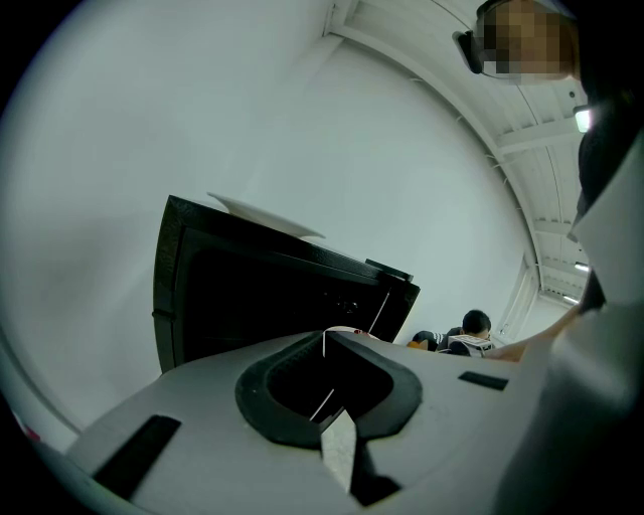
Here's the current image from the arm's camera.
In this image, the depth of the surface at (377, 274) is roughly 27.9 centimetres.
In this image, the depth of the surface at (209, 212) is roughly 10.6 centimetres.
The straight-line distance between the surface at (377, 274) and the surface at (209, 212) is 27.1 centimetres.
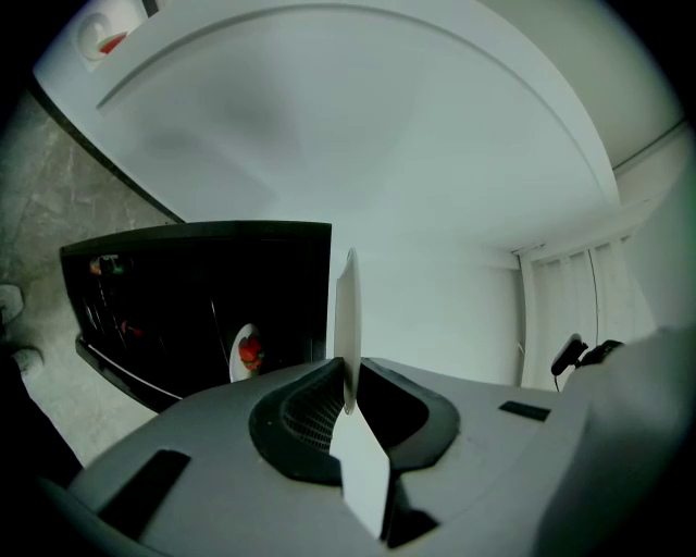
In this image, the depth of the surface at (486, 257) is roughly 117.8 centimetres.
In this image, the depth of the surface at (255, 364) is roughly 29.2 centimetres.
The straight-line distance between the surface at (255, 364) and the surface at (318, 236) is 30.5 centimetres.
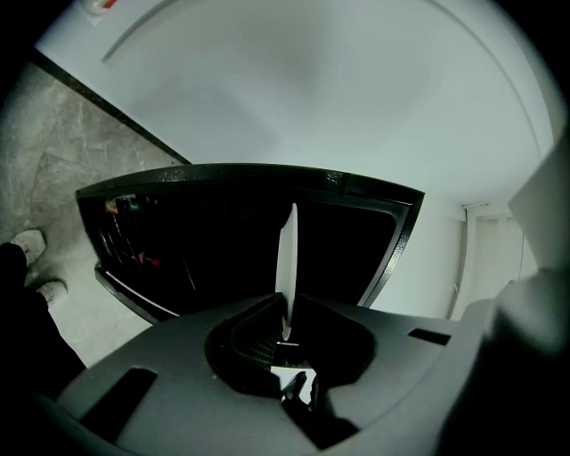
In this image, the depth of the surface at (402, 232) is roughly 13.6 centimetres.
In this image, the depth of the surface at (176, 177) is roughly 14.1 centimetres.
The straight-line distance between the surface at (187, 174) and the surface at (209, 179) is 3.5 centimetres.
